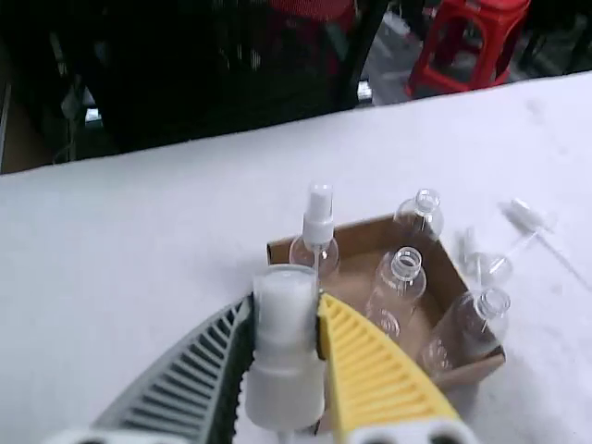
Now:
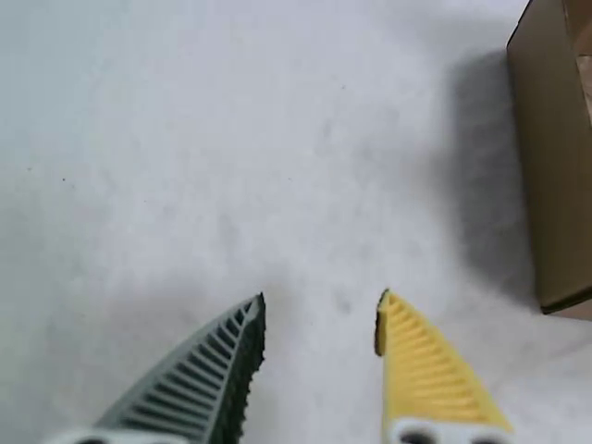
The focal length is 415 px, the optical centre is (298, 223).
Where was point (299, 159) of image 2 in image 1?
hidden
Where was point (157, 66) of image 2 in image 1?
[85, 338]
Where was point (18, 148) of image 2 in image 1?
[13, 426]
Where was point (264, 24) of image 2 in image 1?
[144, 288]
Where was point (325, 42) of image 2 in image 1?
[183, 288]
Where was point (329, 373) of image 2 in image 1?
out of view
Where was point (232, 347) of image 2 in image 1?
on the gripper
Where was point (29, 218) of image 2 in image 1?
out of view
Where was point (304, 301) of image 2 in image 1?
out of view
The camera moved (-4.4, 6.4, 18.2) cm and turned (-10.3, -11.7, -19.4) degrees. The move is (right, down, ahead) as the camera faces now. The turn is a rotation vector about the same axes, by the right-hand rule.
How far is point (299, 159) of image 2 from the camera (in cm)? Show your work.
Same point in image 1: hidden, so can't triangulate
Estimated depth ≈ 20.4 cm
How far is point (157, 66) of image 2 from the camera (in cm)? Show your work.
Same point in image 1: (85, 338)
Lens distortion: small
Without the rotation = (85, 338) rotated by (10.3, 11.7, 19.4) degrees = (174, 200)
Shift in y = 200 − 66 = 134 px
Pixels from centre = 200 − 223 = -23 px
Depth = (focal length × move down − pixels from centre × move ahead) / shift = (415 × 6.4 − (-23) × 18.2) / 134 = (2656 − (-418.6)) / 134 = 3074.6 / 134 = 22.9 cm
